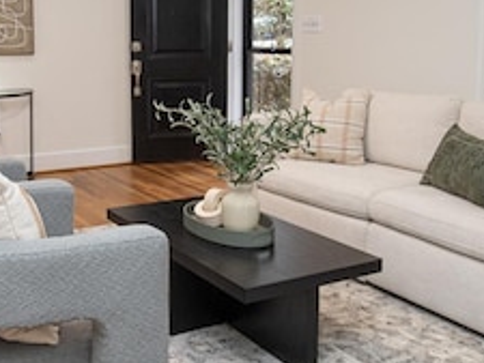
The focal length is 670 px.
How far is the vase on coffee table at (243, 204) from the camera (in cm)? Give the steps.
Edges: (241, 184), (241, 231)
True size ≈ 19.0 cm
Size in the image = 231 - 184 = 47 px
Depth = focal length * true size / size in the image = 670 * 19.0 / 47 = 270.9 cm
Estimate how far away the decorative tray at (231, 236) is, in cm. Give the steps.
Edges: (181, 216), (274, 237)
True size ≈ 37.8 cm
Size in the image = sqrt((274 - 181)^2 + (237 - 216)^2) = 95 px
Depth = focal length * true size / size in the image = 670 * 37.8 / 95 = 266.6 cm
